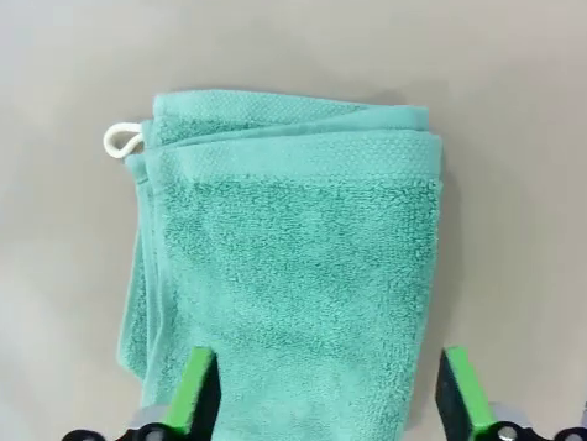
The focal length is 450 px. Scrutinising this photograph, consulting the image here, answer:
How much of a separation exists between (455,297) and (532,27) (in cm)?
14.2

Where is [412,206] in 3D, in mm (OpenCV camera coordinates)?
(46, -5, 171)

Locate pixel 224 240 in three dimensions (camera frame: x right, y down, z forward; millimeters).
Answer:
(-35, 10, 222)

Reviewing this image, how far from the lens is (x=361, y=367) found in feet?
0.612

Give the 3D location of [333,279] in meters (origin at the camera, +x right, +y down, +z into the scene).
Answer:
(0.017, 0.026, 0.197)

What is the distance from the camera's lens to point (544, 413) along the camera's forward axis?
0.196 m

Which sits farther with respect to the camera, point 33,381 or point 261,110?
point 33,381

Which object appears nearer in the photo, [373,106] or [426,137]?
[426,137]

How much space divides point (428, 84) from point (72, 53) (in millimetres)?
242

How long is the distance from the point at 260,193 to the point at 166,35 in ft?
0.411

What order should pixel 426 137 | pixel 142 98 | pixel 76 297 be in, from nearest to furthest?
pixel 426 137
pixel 142 98
pixel 76 297

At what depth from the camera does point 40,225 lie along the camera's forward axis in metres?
0.298

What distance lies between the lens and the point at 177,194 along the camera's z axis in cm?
23.2

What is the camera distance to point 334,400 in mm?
195

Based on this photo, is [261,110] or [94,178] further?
[94,178]

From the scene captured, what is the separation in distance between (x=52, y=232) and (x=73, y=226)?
2.5 cm

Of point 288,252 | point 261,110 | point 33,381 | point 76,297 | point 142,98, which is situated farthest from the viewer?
point 33,381

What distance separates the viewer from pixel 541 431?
19.7cm

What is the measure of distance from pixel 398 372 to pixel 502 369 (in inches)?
2.77

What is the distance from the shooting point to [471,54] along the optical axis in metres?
0.197

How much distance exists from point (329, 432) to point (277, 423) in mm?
28

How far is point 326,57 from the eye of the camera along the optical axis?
0.724 ft

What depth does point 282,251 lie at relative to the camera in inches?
8.14
